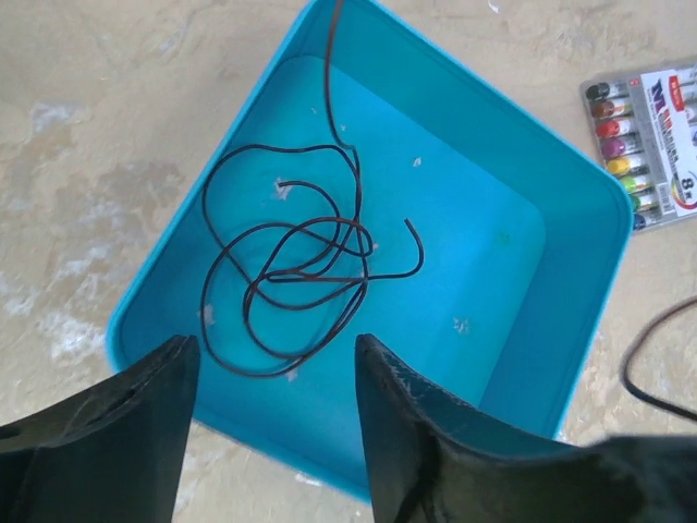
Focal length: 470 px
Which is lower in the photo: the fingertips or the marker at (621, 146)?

The fingertips.

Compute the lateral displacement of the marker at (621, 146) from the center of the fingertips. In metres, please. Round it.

Right: 0.21m.

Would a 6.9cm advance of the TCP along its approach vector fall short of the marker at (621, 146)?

Yes.

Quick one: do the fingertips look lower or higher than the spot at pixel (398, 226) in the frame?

Lower.

